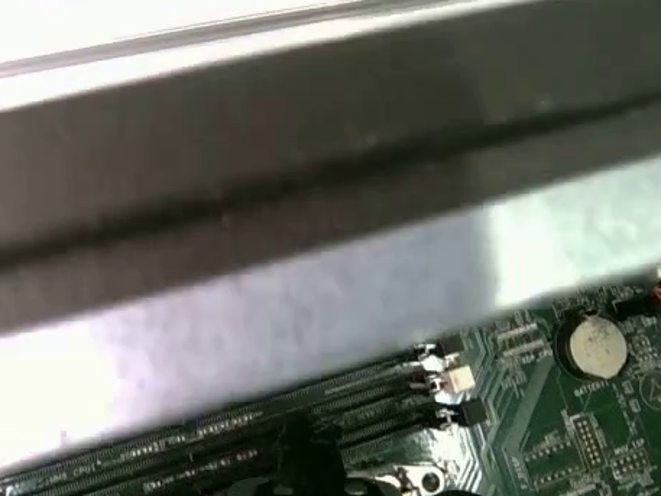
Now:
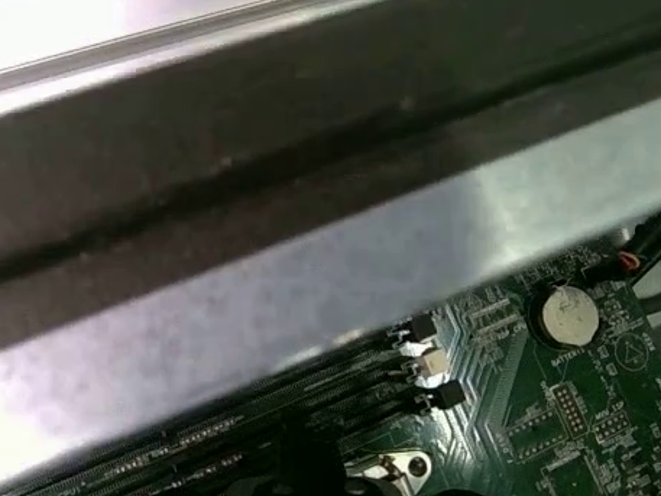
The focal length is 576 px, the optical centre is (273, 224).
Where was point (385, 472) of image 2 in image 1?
[398, 483]
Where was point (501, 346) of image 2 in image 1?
[525, 370]
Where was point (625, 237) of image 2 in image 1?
[659, 275]
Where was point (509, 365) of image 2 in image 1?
[532, 390]
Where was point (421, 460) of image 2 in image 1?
[435, 476]
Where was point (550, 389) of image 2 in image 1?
[570, 419]
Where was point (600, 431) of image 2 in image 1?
[618, 467]
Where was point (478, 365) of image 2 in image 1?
[500, 387]
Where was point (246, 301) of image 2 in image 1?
[380, 277]
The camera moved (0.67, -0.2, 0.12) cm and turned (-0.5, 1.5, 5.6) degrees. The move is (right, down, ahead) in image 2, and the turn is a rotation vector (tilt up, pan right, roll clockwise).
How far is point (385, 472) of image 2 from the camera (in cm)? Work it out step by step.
In image 1: (398, 483)
Lens distortion: small
Without the rotation = (398, 483) rotated by (0.5, -1.5, -5.6) degrees = (406, 463)
Disparity in x = 406 - 385 = 21 px
Pixels from centre = 406 - 273 = 133 px
Depth = (focal length * move right - pixels from centre * move ahead) / disparity = (576 * 0.67 - 133 * 0.12) / 21 = (385.92 - 15.96) / 21 = 369.96 / 21 = 17.6 cm
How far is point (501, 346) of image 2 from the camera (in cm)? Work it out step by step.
In image 1: (525, 370)
Lens distortion: small
Without the rotation = (525, 370) rotated by (0.5, -1.5, -5.6) degrees = (519, 339)
Disparity in x = 519 - 501 = 18 px
Pixels from centre = 519 - 273 = 246 px
Depth = (focal length * move right - pixels from centre * move ahead) / disparity = (576 * 0.67 - 246 * 0.12) / 18 = (385.92 - 29.52) / 18 = 356.4 / 18 = 19.8 cm
